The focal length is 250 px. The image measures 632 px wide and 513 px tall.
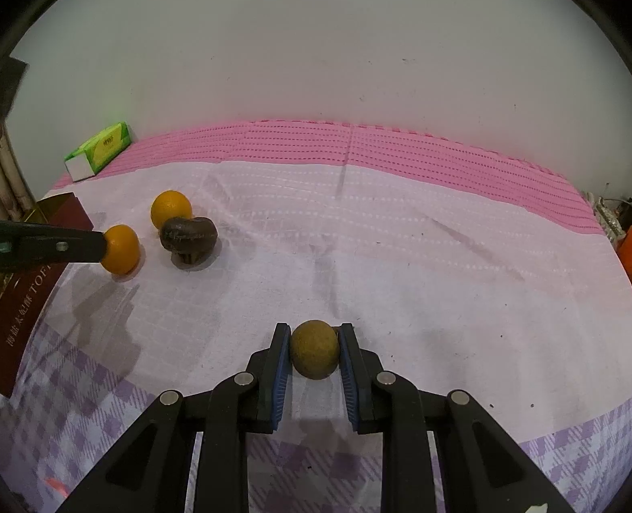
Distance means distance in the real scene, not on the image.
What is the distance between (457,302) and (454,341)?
1.12 inches

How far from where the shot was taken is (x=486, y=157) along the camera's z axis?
0.290 m

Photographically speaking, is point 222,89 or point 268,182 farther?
point 222,89

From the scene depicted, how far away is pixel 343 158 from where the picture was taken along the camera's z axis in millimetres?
262

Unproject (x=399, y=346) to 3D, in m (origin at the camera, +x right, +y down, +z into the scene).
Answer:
(0.044, 0.047, 0.120)

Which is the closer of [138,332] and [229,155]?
[138,332]

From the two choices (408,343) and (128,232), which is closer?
(408,343)

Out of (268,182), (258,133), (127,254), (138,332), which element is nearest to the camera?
(138,332)

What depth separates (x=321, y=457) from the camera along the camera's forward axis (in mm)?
82

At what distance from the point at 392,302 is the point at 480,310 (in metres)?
0.063

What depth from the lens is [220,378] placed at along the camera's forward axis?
10.8cm

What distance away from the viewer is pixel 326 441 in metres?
0.087

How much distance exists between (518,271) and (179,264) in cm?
26.2

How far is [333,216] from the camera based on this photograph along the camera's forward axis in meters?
0.191

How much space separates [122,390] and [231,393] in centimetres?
9.6

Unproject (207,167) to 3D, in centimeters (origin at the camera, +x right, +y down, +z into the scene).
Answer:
(-12.7, -10.6, 25.9)

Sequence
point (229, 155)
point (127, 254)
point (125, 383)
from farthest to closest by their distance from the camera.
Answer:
point (229, 155)
point (127, 254)
point (125, 383)

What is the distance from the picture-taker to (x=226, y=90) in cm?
32.1

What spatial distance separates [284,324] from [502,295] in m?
0.150

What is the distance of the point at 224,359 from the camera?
116 millimetres

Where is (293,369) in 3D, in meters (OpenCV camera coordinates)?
(-0.011, 0.055, 0.112)

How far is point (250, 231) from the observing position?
7.09 inches

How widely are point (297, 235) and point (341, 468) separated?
0.147m
